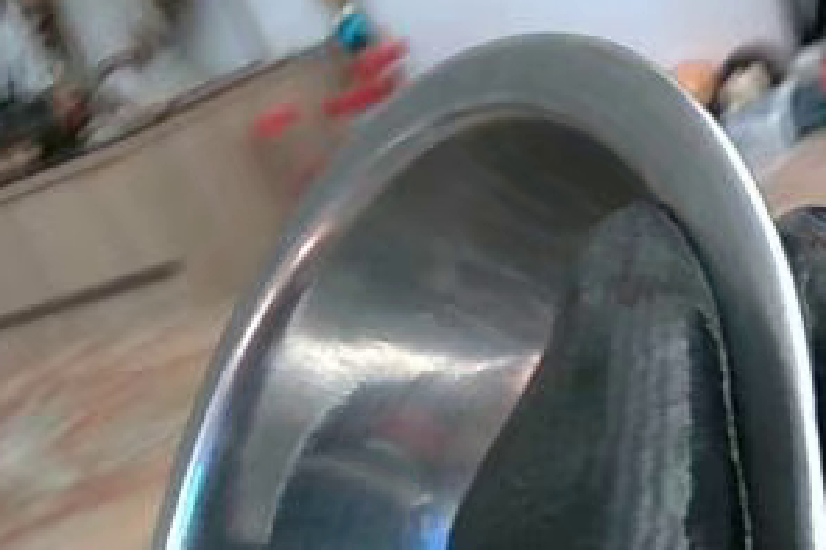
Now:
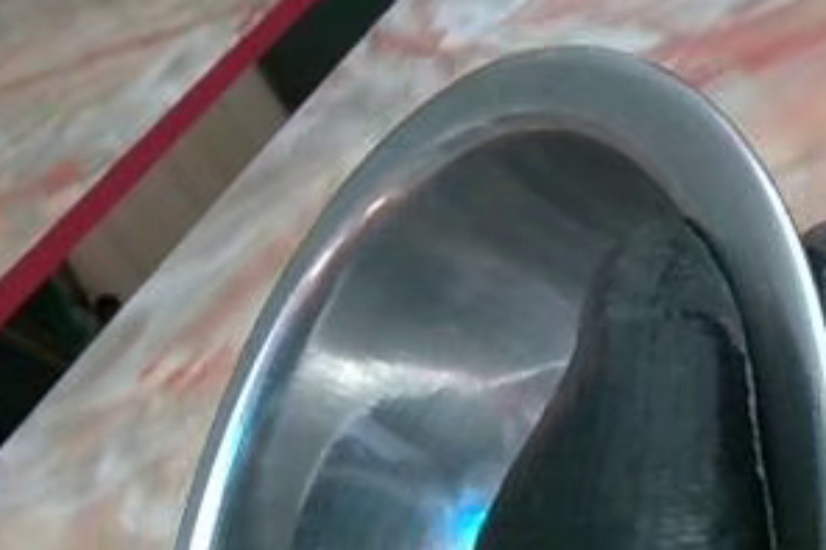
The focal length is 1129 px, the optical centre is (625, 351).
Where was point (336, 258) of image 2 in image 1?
moved
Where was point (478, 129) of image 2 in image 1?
moved
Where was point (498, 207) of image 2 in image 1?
moved
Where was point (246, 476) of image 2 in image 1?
moved
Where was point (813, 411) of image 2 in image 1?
moved
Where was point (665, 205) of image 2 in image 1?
on the gripper
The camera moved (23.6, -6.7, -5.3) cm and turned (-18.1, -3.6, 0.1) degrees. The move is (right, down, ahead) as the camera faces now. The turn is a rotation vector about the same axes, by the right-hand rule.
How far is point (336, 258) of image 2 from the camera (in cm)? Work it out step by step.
Match in image 1: it moved, so can't triangulate
Depth by eye ≈ 16.3 cm
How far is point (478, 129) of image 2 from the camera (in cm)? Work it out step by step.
Match in image 1: it moved, so can't triangulate
Depth by eye ≈ 13.6 cm
